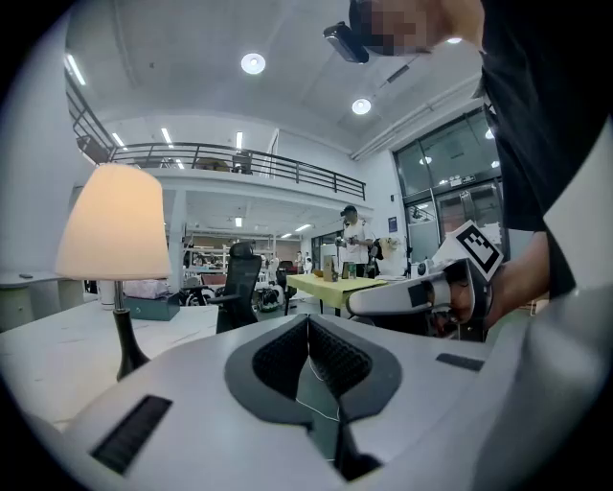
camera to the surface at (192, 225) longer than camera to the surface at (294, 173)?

No.

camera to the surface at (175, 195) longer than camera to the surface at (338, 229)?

No.

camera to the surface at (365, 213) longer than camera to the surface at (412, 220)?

Yes.

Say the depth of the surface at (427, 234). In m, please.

3.24 m.

